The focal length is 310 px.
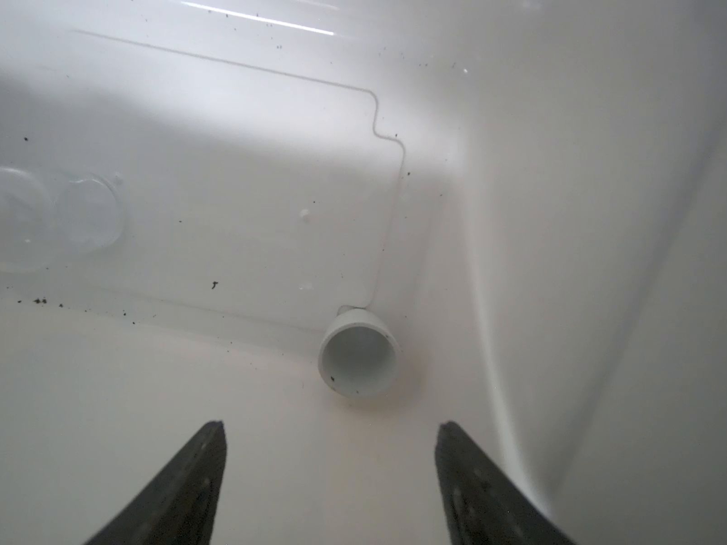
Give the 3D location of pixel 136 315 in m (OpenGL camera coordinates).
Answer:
(-0.153, -0.027, -0.192)

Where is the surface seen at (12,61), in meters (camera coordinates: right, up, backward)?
(-0.194, 0.109, -0.146)

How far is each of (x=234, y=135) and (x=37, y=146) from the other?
0.393 ft

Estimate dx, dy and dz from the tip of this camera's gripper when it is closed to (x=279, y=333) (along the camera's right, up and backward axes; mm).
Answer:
(-46, 10, -106)

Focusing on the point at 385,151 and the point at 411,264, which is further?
the point at 411,264

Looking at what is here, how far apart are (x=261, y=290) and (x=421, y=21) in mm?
163

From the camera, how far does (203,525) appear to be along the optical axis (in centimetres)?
7.5

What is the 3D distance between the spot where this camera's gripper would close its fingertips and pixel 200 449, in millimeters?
37

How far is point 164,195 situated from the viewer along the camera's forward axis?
0.562 ft

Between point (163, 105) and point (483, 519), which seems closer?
point (483, 519)

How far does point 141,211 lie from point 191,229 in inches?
1.24

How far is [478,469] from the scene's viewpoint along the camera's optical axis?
0.079 metres

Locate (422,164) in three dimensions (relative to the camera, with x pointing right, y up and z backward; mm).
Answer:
(32, 57, -175)

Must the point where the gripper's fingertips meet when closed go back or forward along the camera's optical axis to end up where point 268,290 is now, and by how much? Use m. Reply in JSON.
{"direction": "forward", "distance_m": 0.098}

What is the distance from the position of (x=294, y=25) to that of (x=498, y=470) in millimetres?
189

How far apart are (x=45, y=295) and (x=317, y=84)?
219 mm

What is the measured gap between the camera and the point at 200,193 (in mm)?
172

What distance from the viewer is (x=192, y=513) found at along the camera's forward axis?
0.067 metres

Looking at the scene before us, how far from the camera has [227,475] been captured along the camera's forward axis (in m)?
0.144

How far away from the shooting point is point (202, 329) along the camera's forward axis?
197mm

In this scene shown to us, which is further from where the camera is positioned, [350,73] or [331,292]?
[331,292]

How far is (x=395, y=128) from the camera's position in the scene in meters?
0.168

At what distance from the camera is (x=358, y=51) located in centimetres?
15.5

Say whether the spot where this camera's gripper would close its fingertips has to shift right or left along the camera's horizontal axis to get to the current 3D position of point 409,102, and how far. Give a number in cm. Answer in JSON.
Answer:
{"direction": "right", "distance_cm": 3.5}

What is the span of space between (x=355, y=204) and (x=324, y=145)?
3.5 cm
